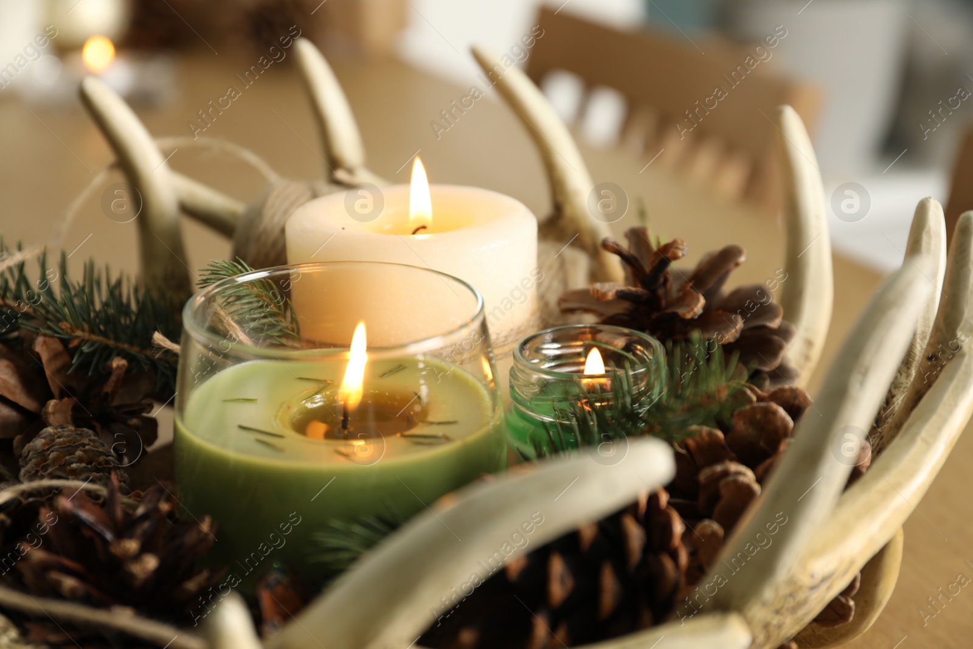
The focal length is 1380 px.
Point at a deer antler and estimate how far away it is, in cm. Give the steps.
Pixel: (805, 244)
Edges: (789, 106), (809, 379)
Size in the image = √((809 − 789)² + (379 − 106)²) = 274 px
Actual size ≈ 9.2 cm
Distance from the camera = focal length × actual size ÷ size in the image = 1380 × 9.2 ÷ 274 = 46.3 cm
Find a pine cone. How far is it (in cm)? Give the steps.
Pixel: (691, 305)
Edges: (570, 291), (790, 340)
Size in the image = √((790 − 570)² + (340 − 291)²) = 225 px
Actual size ≈ 7.3 cm
Distance from the camera = focal length × actual size ÷ size in the image = 1380 × 7.3 ÷ 225 = 44.8 cm
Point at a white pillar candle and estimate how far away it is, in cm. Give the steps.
Pixel: (434, 244)
Edges: (292, 217), (539, 269)
Size in the image = √((539 − 292)² + (269 − 217)²) = 252 px
Actual size ≈ 8.0 cm
Distance from the camera = focal length × actual size ÷ size in the image = 1380 × 8.0 ÷ 252 = 43.8 cm
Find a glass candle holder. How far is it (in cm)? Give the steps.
Pixel: (329, 405)
Edges: (177, 481), (484, 326)
Size in the image = √((484 − 177)² + (481 − 326)²) = 344 px
Actual size ≈ 9.1 cm
Distance from the camera = focal length × actual size ÷ size in the image = 1380 × 9.1 ÷ 344 = 36.5 cm
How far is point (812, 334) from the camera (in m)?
0.465
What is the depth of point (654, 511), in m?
0.344
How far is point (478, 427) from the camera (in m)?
0.369
